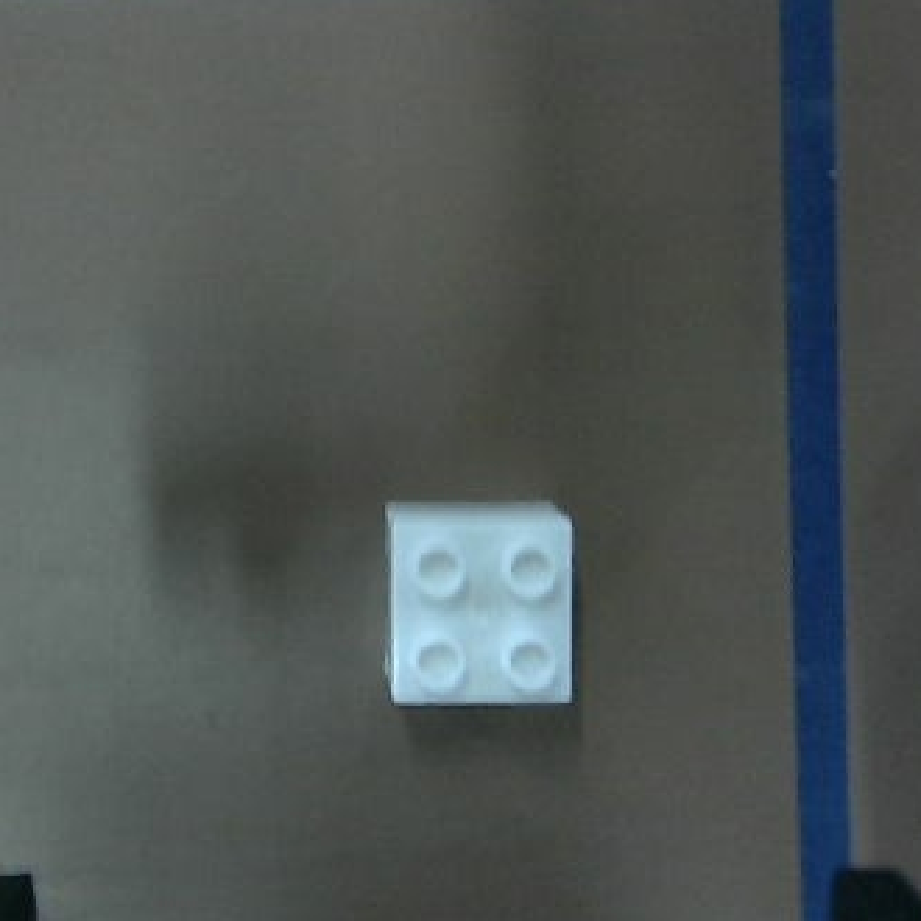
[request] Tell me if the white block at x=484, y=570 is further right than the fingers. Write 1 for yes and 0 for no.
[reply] 1
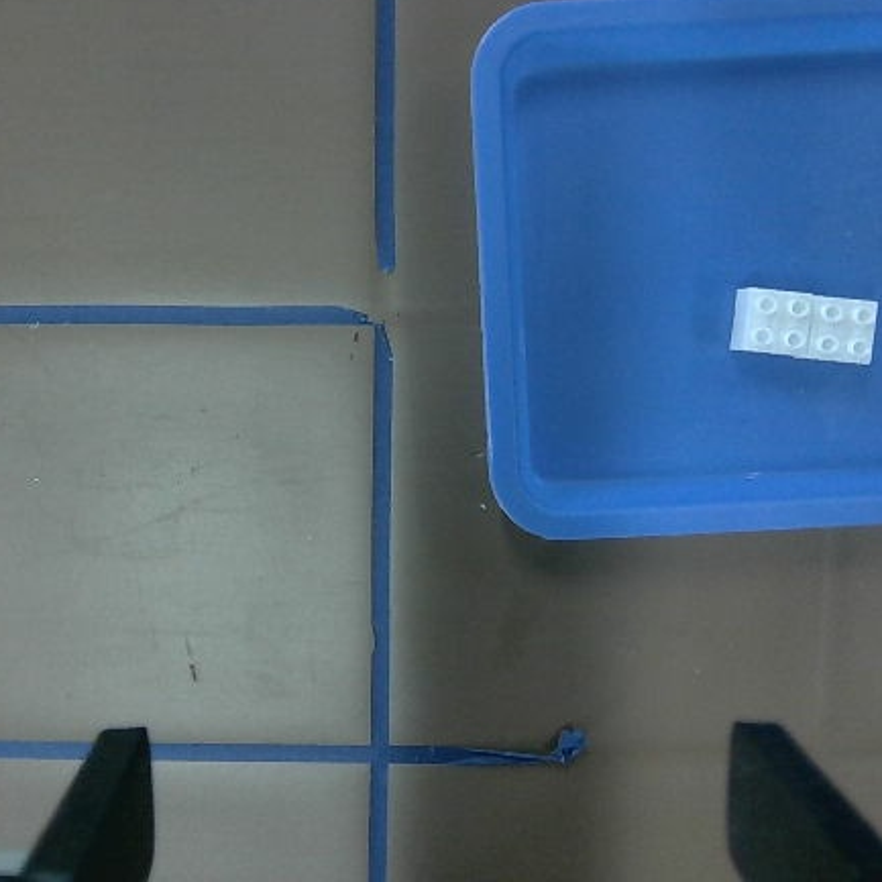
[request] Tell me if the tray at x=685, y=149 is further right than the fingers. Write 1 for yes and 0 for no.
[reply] 1
